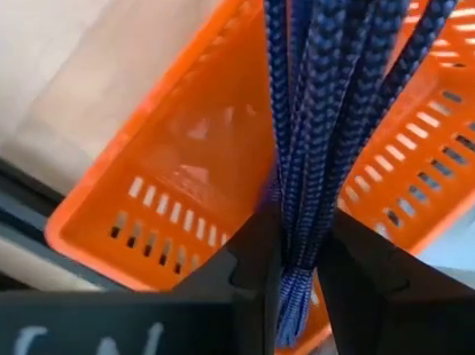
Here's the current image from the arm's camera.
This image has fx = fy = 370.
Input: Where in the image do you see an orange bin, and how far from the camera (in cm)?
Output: (x=470, y=95), 16.3 cm
